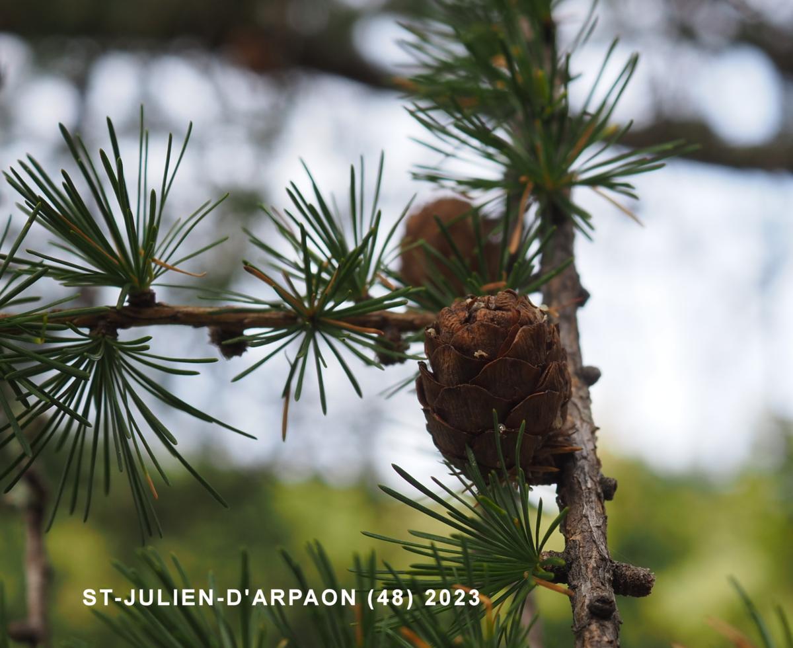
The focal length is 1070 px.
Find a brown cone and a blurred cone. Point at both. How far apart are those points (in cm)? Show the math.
Brown cone: at (495, 381), depth ≈ 15.0 cm
Blurred cone: at (440, 243), depth ≈ 21.0 cm
Difference across the image ≈ 2.5 cm
Depth difference = 21.0 - 15.0 = 6.0 cm
Straight-line distance = √(difference across the image² + depth difference²) = √(2.5² + 6.0²) = 6.5 cm
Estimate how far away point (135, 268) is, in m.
0.160
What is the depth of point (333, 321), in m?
0.168
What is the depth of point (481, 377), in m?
0.150
